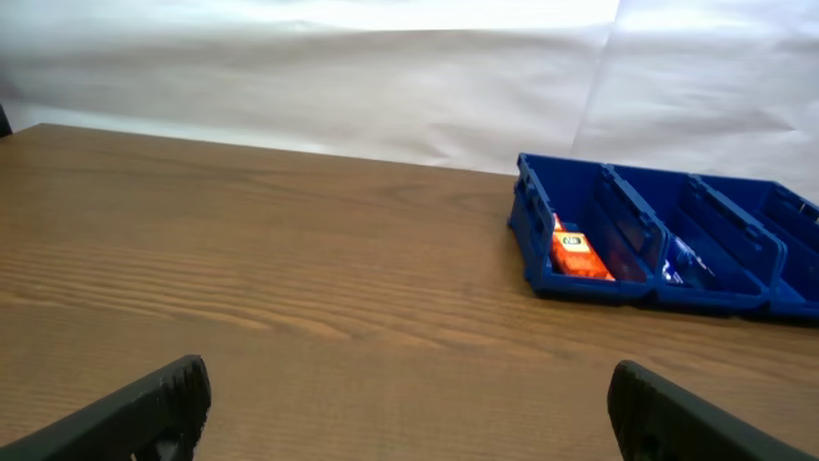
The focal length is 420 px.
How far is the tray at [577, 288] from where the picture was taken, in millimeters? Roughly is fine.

364 millimeters

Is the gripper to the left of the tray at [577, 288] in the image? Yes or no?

Yes

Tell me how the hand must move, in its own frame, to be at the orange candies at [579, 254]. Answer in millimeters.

149 millimeters to the right / 118 millimeters down / 276 millimeters forward

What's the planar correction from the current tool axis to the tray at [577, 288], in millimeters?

141 millimeters to the right / 134 millimeters down

